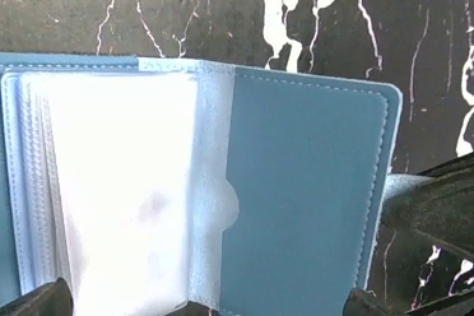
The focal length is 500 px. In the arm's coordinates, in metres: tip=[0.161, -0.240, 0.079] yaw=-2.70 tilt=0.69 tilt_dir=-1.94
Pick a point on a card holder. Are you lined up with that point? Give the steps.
Card holder: pixel (272, 168)
Going straight down, the gripper lands at: (136, 235)
Offset right in the image: about 0.045 m
Offset up in the image: about 0.025 m
Image right, in the arm's axes = (cos(yaw), sin(yaw)) = (cos(-2.70), sin(-2.70)) = (-0.904, -0.427)
Image up, in the arm's axes = (-sin(yaw), cos(yaw)) = (0.427, -0.904)
Move = offset right * image right + offset up * image up = 0.045 * (-0.904, -0.427) + 0.025 * (0.427, -0.904) = (-0.030, -0.042) m
Goal = tip + move = (0.161, -0.240) + (-0.030, -0.042) = (0.131, -0.282) m
Distance to move = sqrt((-0.030)^2 + (-0.042)^2) = 0.052 m
Lined up (within 0.02 m)? 0.052 >= 0.02, so no
